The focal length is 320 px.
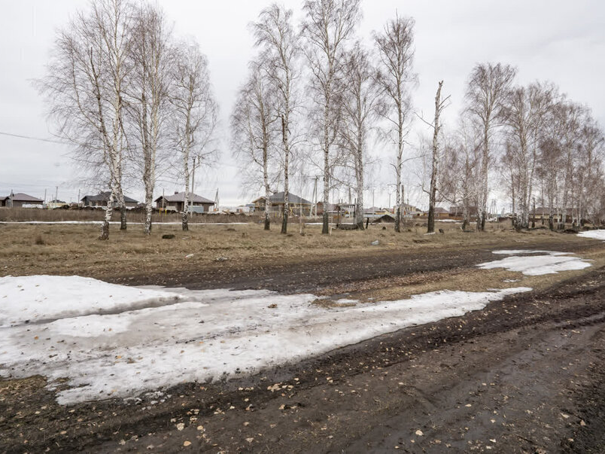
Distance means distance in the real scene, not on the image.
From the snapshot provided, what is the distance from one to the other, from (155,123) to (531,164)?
31175 mm

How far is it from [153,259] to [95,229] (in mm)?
11541

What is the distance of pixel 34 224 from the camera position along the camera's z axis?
964 inches

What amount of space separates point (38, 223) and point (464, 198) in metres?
34.8

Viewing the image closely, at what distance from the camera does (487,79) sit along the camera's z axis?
78.2 ft

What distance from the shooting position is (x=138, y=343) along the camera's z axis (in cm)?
406

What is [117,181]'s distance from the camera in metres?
15.3

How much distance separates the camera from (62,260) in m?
10.3

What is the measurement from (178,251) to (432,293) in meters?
9.43

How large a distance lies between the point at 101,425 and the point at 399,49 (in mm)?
22923

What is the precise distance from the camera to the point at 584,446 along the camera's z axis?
2223 millimetres

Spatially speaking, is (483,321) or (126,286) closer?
(483,321)

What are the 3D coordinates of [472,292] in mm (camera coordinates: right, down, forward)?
(3660, 1405, 6630)

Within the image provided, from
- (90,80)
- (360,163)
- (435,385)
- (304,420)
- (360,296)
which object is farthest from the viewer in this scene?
(360,163)

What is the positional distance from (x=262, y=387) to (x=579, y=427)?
8.72ft

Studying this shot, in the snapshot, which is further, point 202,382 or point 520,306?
point 520,306

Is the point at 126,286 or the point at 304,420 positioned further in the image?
the point at 126,286

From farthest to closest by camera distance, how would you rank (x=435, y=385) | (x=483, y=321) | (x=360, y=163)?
(x=360, y=163)
(x=483, y=321)
(x=435, y=385)

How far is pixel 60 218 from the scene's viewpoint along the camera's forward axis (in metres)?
31.4

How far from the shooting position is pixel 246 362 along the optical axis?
3533 mm

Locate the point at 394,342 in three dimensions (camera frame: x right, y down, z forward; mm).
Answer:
(1214, 1508, 4109)

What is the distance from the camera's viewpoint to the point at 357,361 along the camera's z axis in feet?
11.8

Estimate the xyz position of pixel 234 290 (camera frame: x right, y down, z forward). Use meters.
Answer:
(-1.41, 1.35, 6.79)
